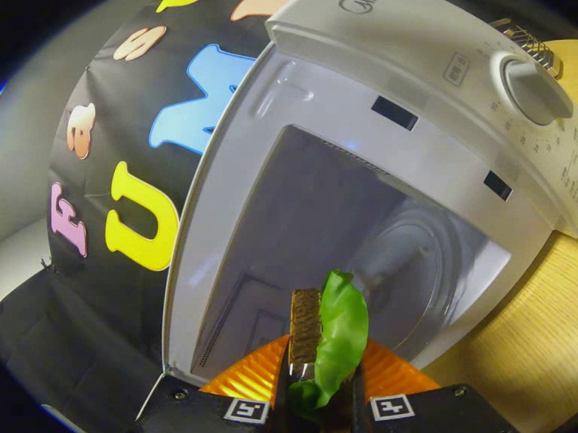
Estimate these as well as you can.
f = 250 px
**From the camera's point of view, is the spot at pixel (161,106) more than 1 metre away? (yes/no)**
No

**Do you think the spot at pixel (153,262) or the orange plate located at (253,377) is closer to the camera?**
the orange plate located at (253,377)

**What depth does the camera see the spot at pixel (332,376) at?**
Around 8 centimetres.

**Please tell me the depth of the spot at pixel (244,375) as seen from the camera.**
Estimated at 9 centimetres.

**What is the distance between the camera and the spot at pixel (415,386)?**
It's roughly 6 centimetres from the lens.

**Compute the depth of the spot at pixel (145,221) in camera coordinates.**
The spot at pixel (145,221) sits about 64 centimetres away.

